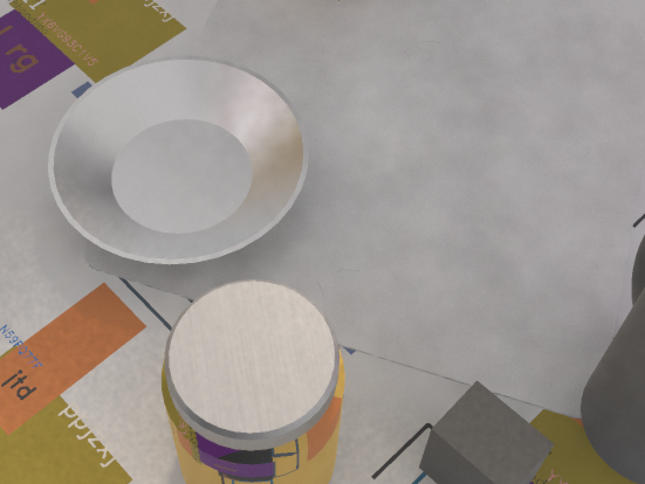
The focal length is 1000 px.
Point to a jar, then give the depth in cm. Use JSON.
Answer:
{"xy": [254, 401], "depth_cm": 38.0}

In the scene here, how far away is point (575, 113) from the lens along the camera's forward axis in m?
0.60

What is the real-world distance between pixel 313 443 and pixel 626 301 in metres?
0.22

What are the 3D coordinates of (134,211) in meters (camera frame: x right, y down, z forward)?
(-0.104, -0.017, 0.548)

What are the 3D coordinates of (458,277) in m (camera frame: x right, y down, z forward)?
(0.072, 0.019, 0.537)

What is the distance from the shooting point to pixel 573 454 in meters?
0.49

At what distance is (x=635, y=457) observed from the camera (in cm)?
46.3

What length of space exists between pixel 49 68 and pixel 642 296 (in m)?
0.38

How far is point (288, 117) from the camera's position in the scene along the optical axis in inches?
22.16

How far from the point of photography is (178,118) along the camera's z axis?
22.96 inches

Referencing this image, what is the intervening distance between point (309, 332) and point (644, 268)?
189 mm

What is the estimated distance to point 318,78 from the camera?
1.996 ft

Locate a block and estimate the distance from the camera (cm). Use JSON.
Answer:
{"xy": [484, 454], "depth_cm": 43.6}

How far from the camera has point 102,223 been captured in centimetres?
53.0

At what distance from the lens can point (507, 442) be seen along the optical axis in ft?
1.44
